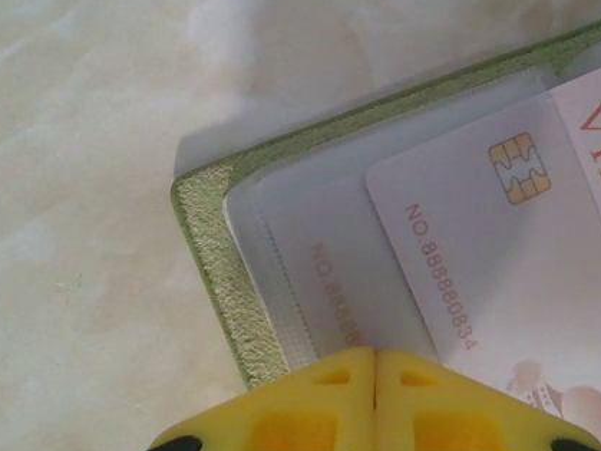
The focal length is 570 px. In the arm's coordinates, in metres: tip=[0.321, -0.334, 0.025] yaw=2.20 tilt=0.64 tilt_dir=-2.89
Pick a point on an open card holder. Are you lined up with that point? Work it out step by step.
Open card holder: at (208, 242)
Where the gripper would land if lowered vertically: (359, 366)
Gap right in the image ≈ -0.027 m
Gap up in the image ≈ 0.022 m
Image right, in the arm's axes = (cos(yaw), sin(yaw)) = (cos(2.20), sin(2.20)) = (-0.589, 0.808)
Image up, in the arm's axes = (-sin(yaw), cos(yaw)) = (-0.808, -0.589)
Move = gap right × image right + gap up × image up = -0.027 × (-0.589, 0.808) + 0.022 × (-0.808, -0.589) = (-0.002, -0.035) m
New position = tip + move = (0.321, -0.334) + (-0.002, -0.035) = (0.319, -0.369) m
Distance to move = √((-0.002)² + (-0.035)²) = 0.035 m
Lined up (within 0.02 m)? 0.035 ≥ 0.02, so no
